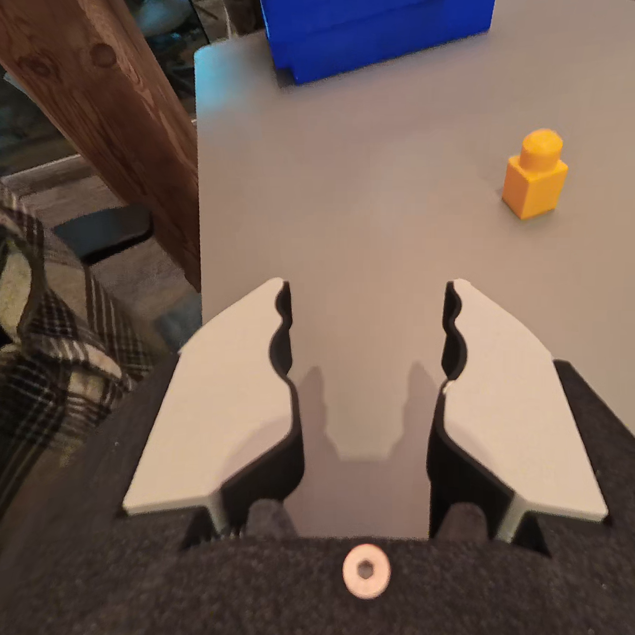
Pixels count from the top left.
Please report the distance between the lens and the spot at (549, 161).
=> 9.6 in
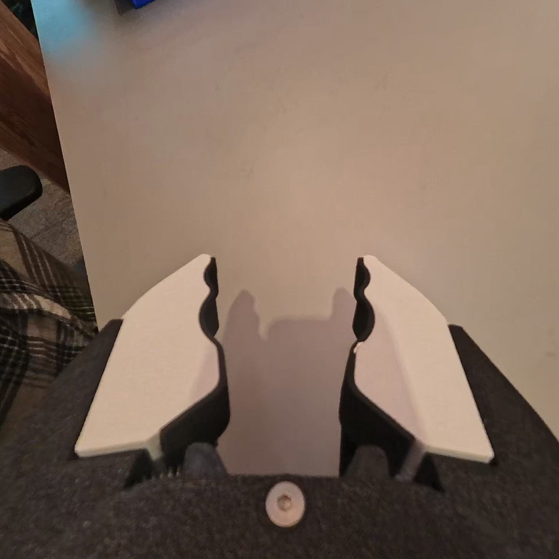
Please report the distance between the lens and the spot at (241, 334).
=> 9.1 in
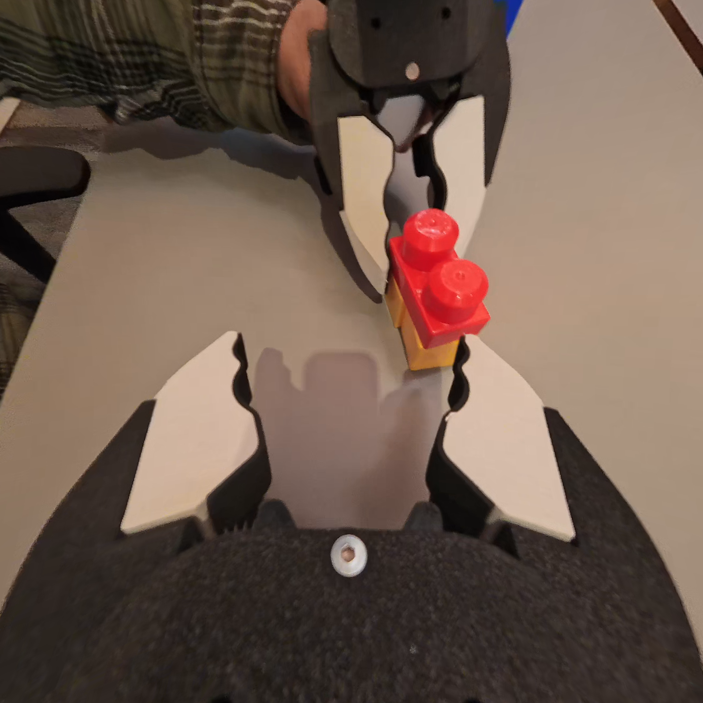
Please report the distance between the lens and the spot at (459, 177).
=> 6.2 in
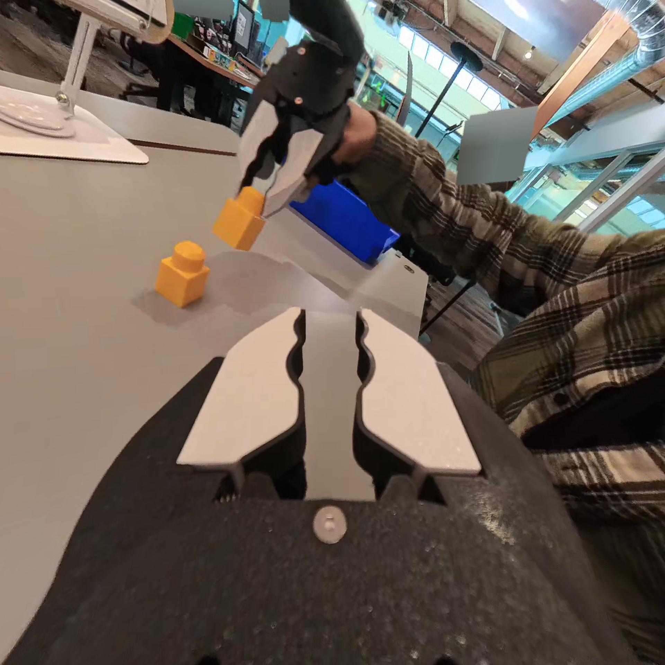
Please report the distance between the lens and the spot at (659, 464).
=> 8.1 in
